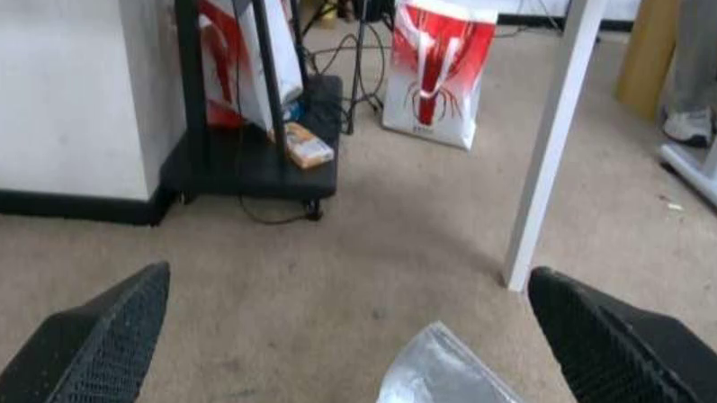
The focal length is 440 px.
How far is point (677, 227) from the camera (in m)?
1.096
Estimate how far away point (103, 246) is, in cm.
95.6
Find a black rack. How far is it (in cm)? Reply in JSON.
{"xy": [214, 162], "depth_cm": 107.5}
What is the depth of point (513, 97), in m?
1.744
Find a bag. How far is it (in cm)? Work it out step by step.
Position in the image: (442, 40)
Opposite edges: (392, 61), (479, 78)
Apparent span = √((479 - 392)² + (78 - 61)²) = 89 px
Actual span ≈ 26.2 cm
Depth = focal length · actual span / apparent span = 440 · 26.2 / 89 = 129.5 cm
